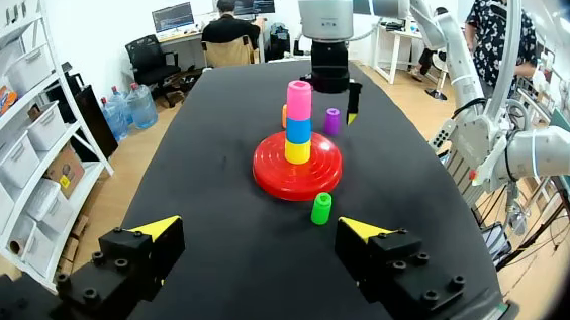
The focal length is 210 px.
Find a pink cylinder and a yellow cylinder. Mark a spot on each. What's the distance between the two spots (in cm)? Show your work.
Pink cylinder: pixel (299, 90), depth ≈ 30.1 cm
Yellow cylinder: pixel (296, 153), depth ≈ 36.8 cm
Offset in the image plane ≈ 9.6 cm
Depth offset = 36.8 - 30.1 = 6.7 cm
Total distance = sqrt(offset in the image plane^2 + depth offset^2) = sqrt(9.6^2 + 6.7^2) = 11.7 cm
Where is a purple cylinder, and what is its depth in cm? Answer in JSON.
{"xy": [333, 115], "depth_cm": 45.1}
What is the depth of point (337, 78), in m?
0.343
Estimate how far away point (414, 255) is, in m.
0.060
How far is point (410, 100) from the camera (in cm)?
199.9
